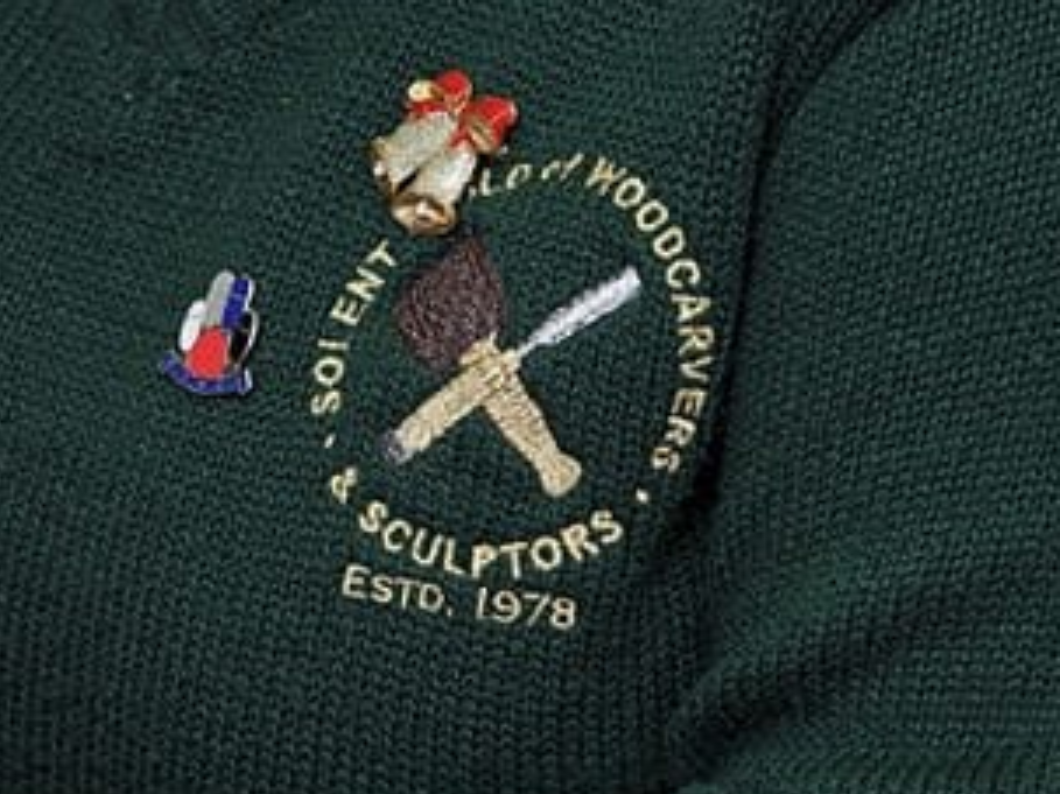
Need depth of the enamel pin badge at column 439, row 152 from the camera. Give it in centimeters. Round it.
125cm.
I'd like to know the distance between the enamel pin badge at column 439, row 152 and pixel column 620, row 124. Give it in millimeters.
42mm.
